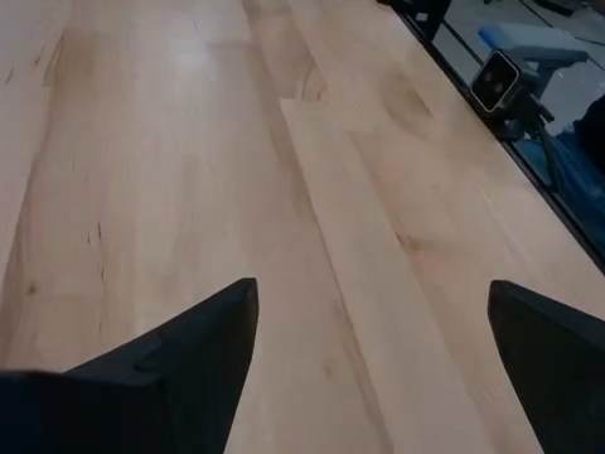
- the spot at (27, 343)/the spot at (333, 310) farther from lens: The spot at (333, 310).
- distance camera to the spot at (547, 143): 32.3 cm.
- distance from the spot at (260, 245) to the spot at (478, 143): 23.0 cm.
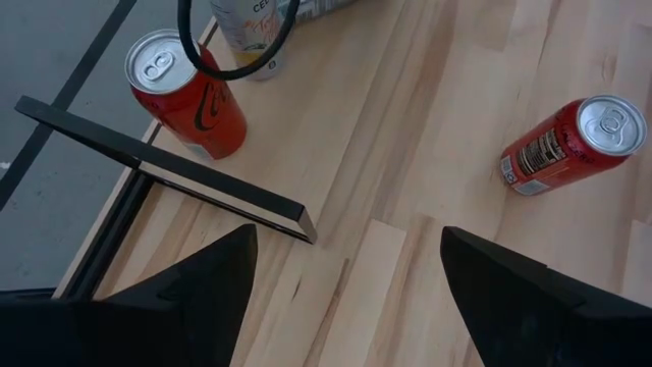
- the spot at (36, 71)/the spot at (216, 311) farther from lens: The spot at (36, 71).
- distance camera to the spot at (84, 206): 126.9 cm.
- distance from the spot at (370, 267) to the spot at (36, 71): 178.8 cm.
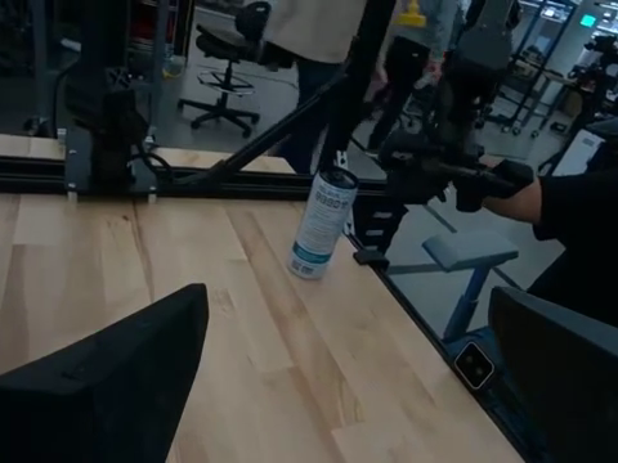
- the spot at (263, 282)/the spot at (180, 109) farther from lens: The spot at (180, 109).
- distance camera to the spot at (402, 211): 91.2 cm.
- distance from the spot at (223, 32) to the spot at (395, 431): 347.1 cm.
